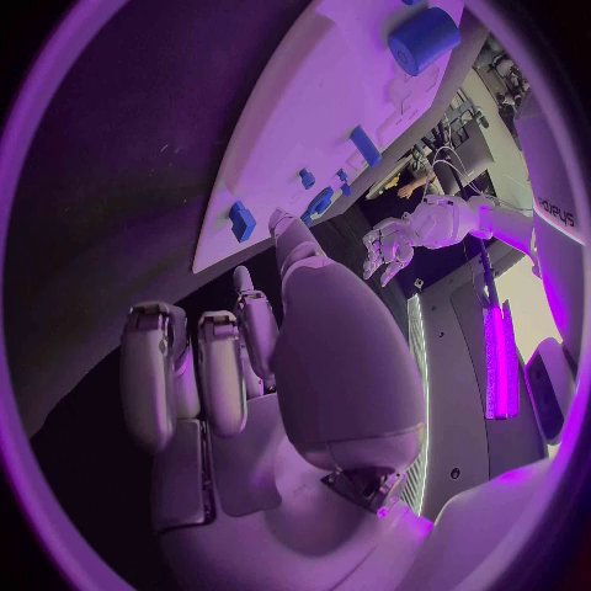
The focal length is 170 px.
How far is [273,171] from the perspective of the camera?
12.2cm

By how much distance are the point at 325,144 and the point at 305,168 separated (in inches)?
1.14

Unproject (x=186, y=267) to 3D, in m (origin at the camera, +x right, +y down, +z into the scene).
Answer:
(-0.116, -0.025, 0.162)

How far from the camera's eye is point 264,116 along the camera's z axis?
0.068 meters

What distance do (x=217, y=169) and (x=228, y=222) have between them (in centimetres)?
6.2

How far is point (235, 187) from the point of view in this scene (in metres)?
0.106

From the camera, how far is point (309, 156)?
0.447 ft

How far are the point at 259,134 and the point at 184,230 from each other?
84mm

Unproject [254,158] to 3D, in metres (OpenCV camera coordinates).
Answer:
(-0.024, -0.071, 0.091)

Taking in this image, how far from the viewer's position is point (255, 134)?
76mm

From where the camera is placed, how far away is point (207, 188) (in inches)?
3.93

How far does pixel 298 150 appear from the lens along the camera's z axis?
116 millimetres

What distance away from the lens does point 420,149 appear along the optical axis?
86.5 centimetres

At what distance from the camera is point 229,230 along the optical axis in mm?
169

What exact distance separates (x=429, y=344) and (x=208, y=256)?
2288 mm

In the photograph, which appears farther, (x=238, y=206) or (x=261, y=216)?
(x=261, y=216)

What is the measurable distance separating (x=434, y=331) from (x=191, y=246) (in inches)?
95.53

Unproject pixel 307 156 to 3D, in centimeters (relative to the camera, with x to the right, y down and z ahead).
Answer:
(1.5, -10.3, 13.3)

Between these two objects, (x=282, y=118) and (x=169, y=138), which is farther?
(x=282, y=118)

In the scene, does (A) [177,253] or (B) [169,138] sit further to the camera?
(A) [177,253]

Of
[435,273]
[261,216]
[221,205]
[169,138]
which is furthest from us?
[435,273]

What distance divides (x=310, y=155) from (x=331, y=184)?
6.31 inches

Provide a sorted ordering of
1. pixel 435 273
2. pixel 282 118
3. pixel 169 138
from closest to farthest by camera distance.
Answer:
pixel 169 138
pixel 282 118
pixel 435 273
